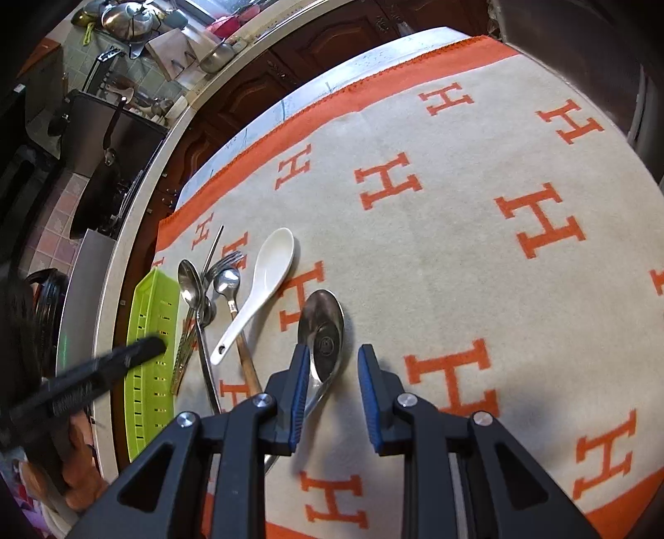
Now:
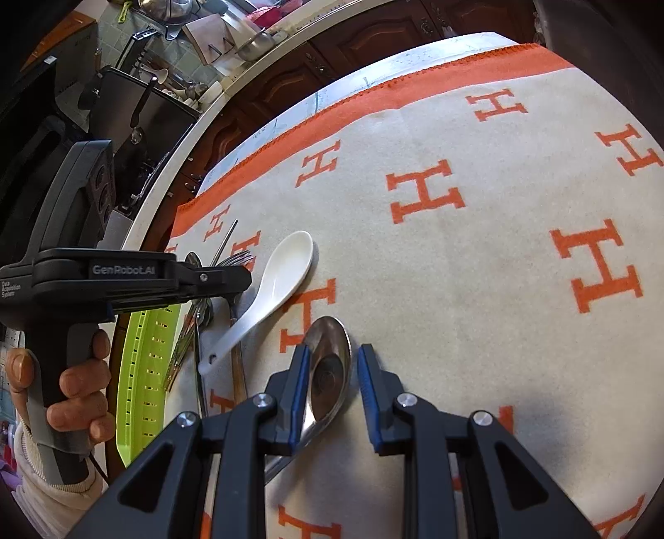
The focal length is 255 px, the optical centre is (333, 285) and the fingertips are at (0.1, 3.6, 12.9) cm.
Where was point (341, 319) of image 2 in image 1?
[331, 290]
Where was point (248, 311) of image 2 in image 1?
[247, 302]
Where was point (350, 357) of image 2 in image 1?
[342, 319]
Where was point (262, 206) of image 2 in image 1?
[246, 210]
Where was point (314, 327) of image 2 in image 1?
[310, 299]
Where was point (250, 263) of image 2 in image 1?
[241, 262]
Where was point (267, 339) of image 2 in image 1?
[267, 323]
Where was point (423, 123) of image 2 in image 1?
[382, 122]
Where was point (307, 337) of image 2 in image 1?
[304, 311]
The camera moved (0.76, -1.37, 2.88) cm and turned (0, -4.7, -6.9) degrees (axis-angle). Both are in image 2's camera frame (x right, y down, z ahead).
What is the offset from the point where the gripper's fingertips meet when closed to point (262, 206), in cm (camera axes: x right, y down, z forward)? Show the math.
In image 1: (246, 210)
Lens distortion: too large to triangulate
Depth by eye ≈ 24.8 cm
Right of the camera ≈ -7.3 cm
Down from the camera ≈ -8.2 cm
From the fingertips = (right, down, depth) − fingertips = (-7.3, -8.2, 24.8) − (0.1, 3.6, 12.9) = (-7.4, -11.8, 11.9) cm
Is that point where the fingertips would close? no
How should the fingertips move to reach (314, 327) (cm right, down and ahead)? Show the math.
In image 1: (310, 299)
Lens distortion: small
With the camera's turn undone = (310, 299) rotated by (0, 4.7, 6.9) degrees = (329, 297)
Disparity in y = 297 − 327 = -30 px
Pixels from centre = 297 − 285 = 12 px
Depth = (focal length × move down − pixels from centre × move ahead) ÷ disparity = (255 × (-1.37) − 12 × 2.88) ÷ (-30) = (-349.35 − 34.56) ÷ (-30) = -383.91 ÷ (-30) = 12.8 cm
Right of the camera = (x − centre x) × depth ÷ focal length = (314 − 333) × 12.8 ÷ 255 = -1.0 cm
Down from the camera = (y − centre y) × depth ÷ focal length = (327 − 285) × 12.8 ÷ 255 = 2.1 cm
From the fingertips = (right, down, depth) − fingertips = (-1.0, 2.1, 12.8) − (0.1, 3.6, 12.9) = (-1.1, -1.5, -0.1) cm
Is that point where the fingertips would close? maybe
